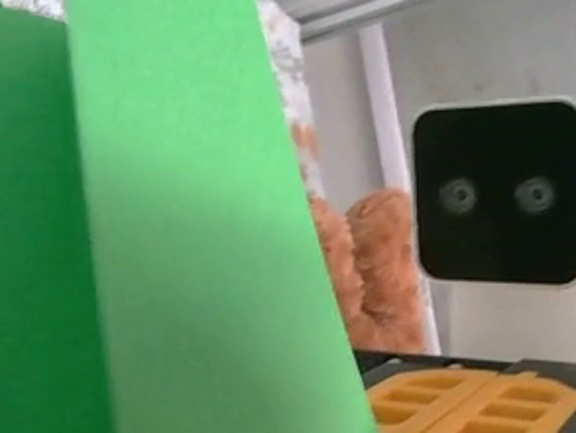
Operator: What depth would a depth sensor at the camera report for pixel column 260, row 392?
(A) 18.0 cm
(B) 4.0 cm
(C) 8.4 cm
(D) 38.3 cm
Robot: (C)
Operator: What depth would a depth sensor at the camera report for pixel column 158, row 225?
(A) 31.0 cm
(B) 15.6 cm
(C) 7.8 cm
Robot: (C)
Operator: What depth would a depth sensor at the camera report for pixel column 331, row 398?
(A) 13.4 cm
(B) 9.2 cm
Robot: (B)
Operator: What depth would a depth sensor at the camera report for pixel column 384, row 22?
(A) 89.1 cm
(B) 160.6 cm
Robot: (A)
